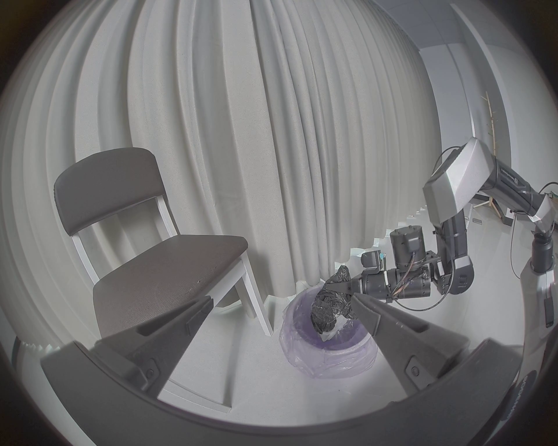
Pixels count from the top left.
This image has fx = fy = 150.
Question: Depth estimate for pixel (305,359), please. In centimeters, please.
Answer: Roughly 27.8 centimeters.

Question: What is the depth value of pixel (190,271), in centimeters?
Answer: 26.5 centimeters.

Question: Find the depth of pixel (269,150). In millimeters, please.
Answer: The camera is 479 millimeters from pixel (269,150).

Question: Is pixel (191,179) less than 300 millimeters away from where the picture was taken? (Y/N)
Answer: N

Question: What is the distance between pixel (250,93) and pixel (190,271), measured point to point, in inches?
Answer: I'd say 22.4 inches.

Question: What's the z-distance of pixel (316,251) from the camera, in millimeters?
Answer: Its depth is about 669 millimeters.

